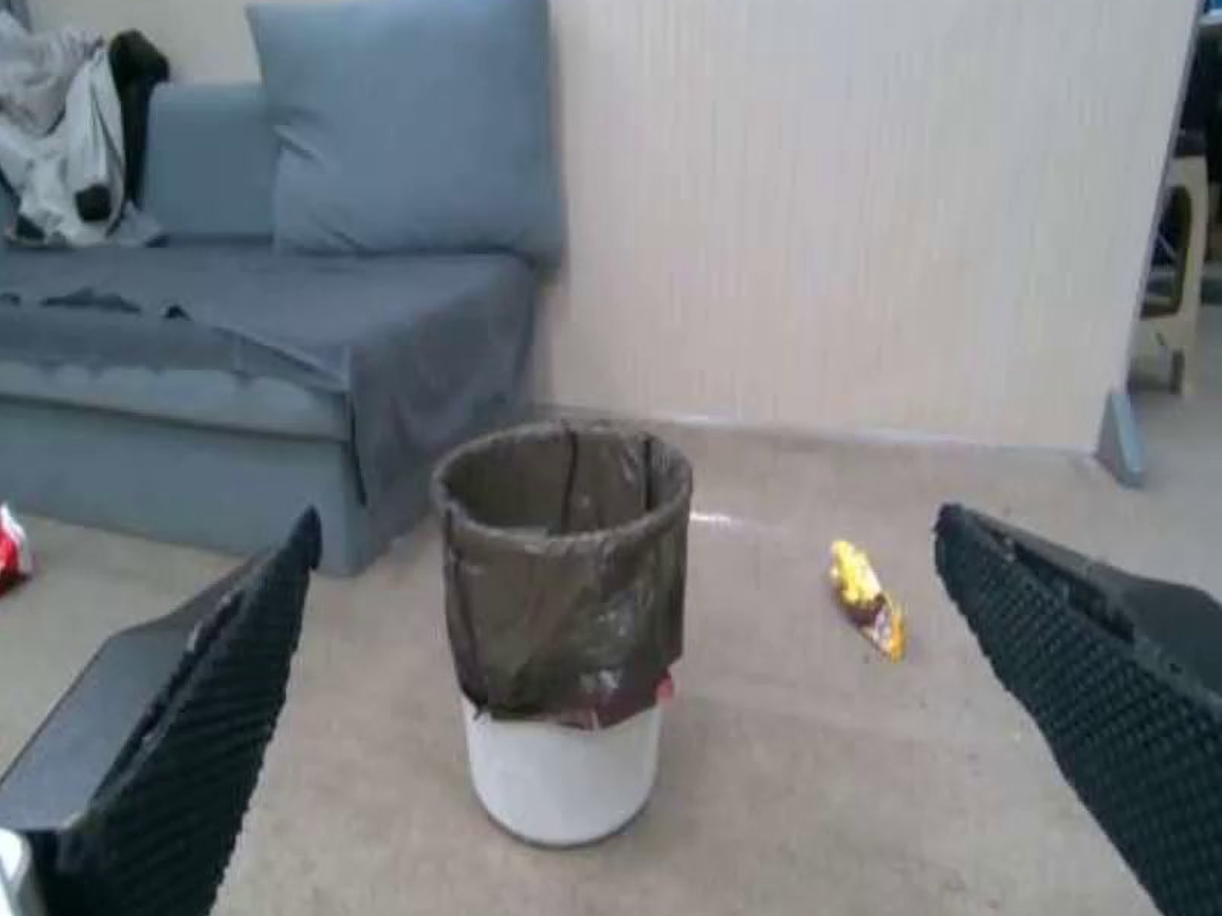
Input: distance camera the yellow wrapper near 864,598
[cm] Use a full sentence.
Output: The yellow wrapper near 864,598 appears at a camera distance of 105.3 centimetres.
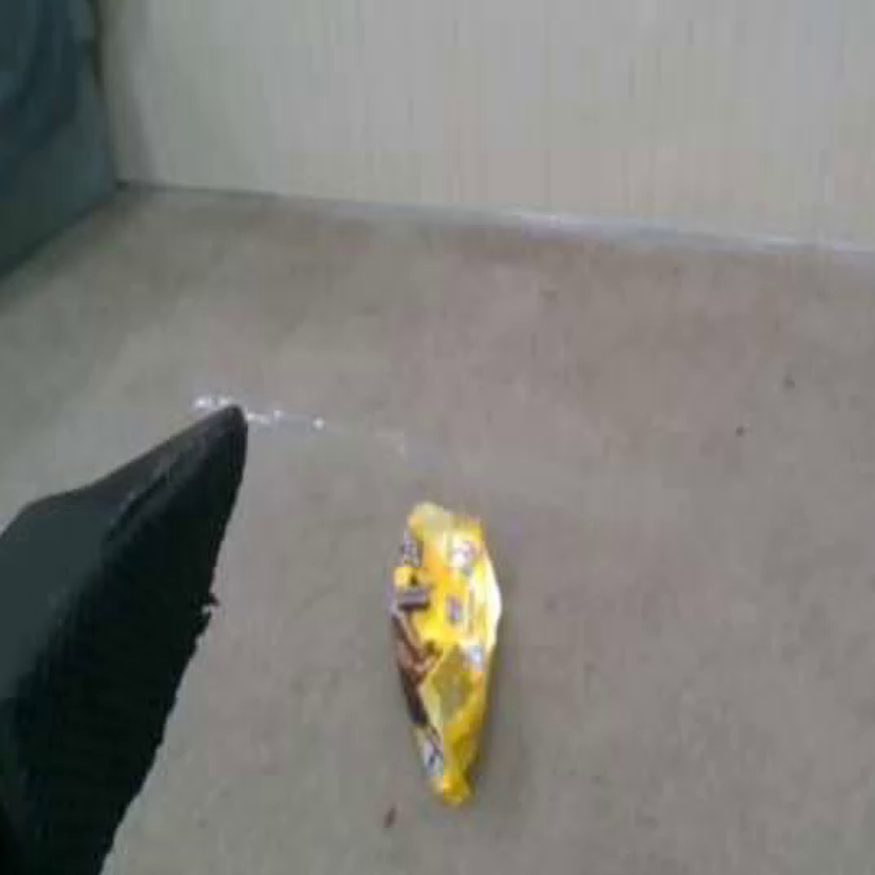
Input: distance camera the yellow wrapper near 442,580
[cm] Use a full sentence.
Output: The yellow wrapper near 442,580 appears at a camera distance of 58.5 centimetres.
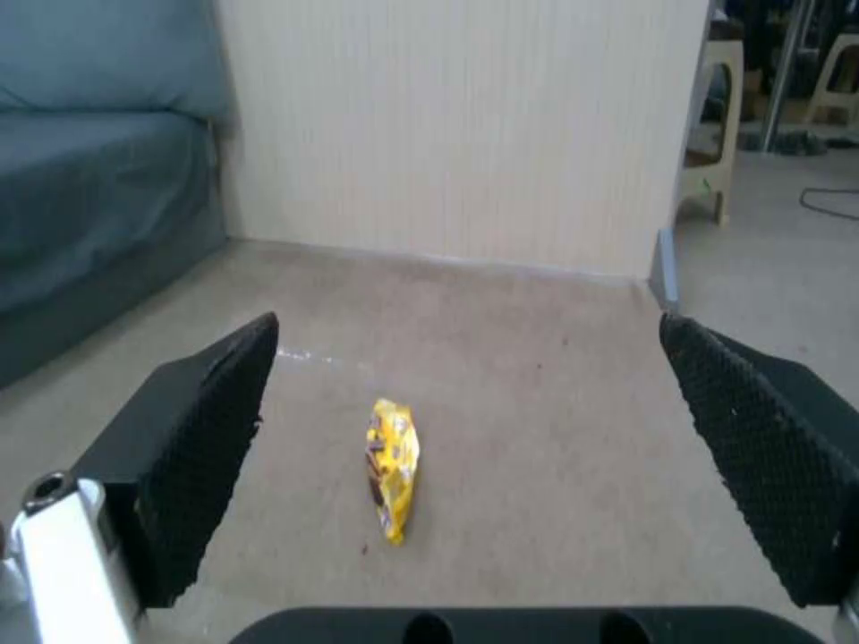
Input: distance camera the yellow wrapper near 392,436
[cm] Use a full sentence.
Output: The yellow wrapper near 392,436 appears at a camera distance of 66.4 centimetres.
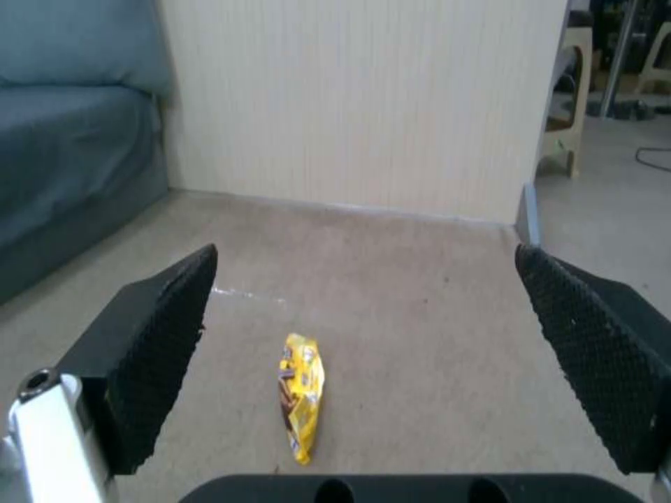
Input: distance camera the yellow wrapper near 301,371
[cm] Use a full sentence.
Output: The yellow wrapper near 301,371 appears at a camera distance of 60.9 centimetres.
